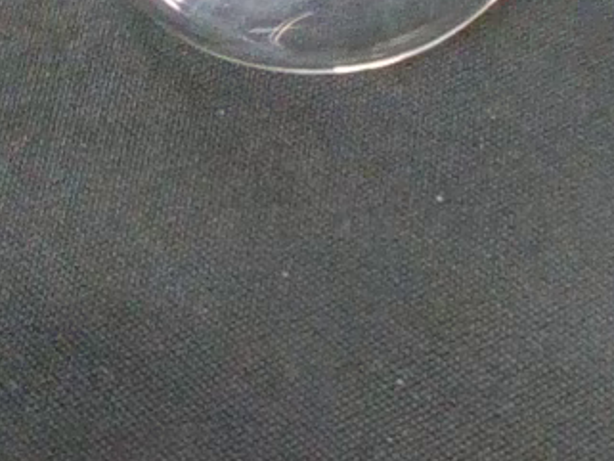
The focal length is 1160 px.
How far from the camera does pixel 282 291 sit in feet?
0.488

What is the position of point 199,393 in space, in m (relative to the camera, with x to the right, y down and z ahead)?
(-0.013, 0.020, 0.144)

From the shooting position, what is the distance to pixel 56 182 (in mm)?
158

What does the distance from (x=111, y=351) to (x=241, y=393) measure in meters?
0.018

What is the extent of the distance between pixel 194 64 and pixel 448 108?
36 millimetres

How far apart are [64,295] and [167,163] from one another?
0.022 meters

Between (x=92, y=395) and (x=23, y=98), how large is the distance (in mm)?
45

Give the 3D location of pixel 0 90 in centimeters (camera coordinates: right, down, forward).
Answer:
(-4.2, -1.9, 16.4)

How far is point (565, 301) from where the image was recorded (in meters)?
0.146

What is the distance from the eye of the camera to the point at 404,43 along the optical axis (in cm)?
16.0

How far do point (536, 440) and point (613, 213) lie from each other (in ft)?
0.105

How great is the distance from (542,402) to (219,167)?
5.2 centimetres

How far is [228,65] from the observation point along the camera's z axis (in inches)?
6.43

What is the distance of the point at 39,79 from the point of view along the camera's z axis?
16.5 cm

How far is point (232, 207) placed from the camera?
0.506 ft

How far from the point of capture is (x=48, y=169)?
0.159 meters

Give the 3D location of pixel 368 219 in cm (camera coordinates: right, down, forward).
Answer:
(0.8, -0.2, 15.2)

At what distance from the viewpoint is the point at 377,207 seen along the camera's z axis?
0.500 ft
